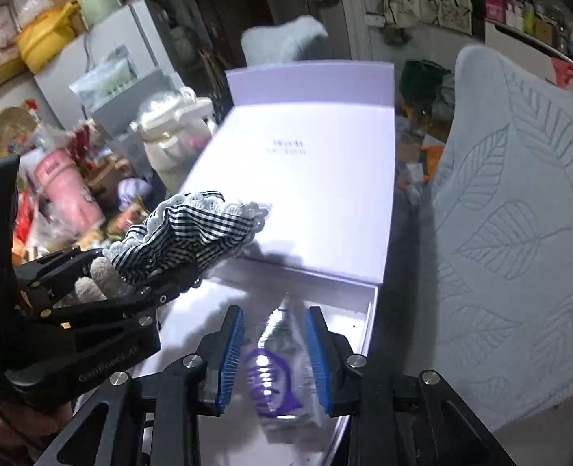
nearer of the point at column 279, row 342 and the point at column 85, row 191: the point at column 279, row 342
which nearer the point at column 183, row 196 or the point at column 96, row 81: the point at column 183, row 196
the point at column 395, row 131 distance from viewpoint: 23.9cm
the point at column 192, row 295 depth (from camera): 25.5cm
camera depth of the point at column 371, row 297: 18.2cm
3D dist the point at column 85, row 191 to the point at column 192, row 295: 30.6cm
